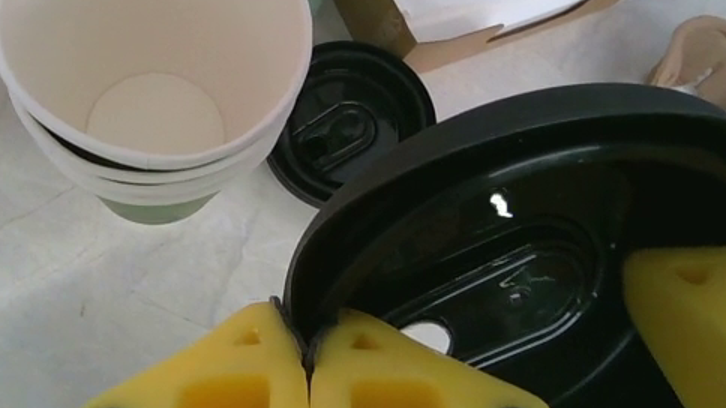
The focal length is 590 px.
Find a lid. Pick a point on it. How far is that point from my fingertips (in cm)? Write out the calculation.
Where the fingertips would meet: at (311, 346), depth ≈ 9.3 cm
Lid: at (363, 102), depth ≈ 32.0 cm
Ahead = object depth - fingertip depth = 32.0 - 9.3 = 22.7 cm
Right of the fingertips ≈ 3.0 cm
Down from the fingertips ≈ -4.6 cm
Distance = √(ahead² + right² + down²) = √(22.7² + 3.0² + (-4.6)²) = 23.4 cm
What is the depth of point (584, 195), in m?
0.10
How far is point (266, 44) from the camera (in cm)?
20.1
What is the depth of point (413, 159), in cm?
7.7
